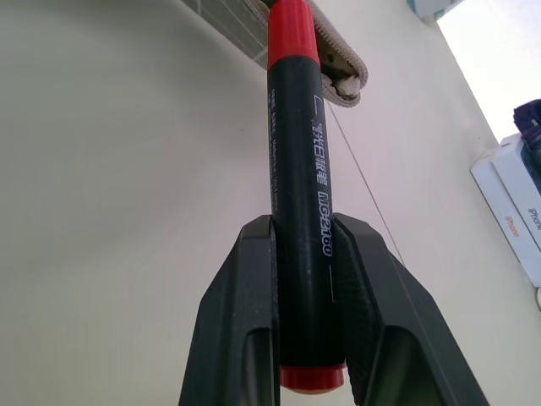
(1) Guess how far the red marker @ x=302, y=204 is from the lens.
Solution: 0.088 m
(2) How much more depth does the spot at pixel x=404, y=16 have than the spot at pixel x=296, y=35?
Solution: 0.425 m
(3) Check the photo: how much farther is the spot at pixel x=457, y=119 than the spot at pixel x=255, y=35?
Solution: 0.333 m
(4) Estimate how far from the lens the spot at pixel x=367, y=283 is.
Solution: 0.063 m
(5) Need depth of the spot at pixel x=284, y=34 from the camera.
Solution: 0.108 m
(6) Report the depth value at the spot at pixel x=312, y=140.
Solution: 0.095 m
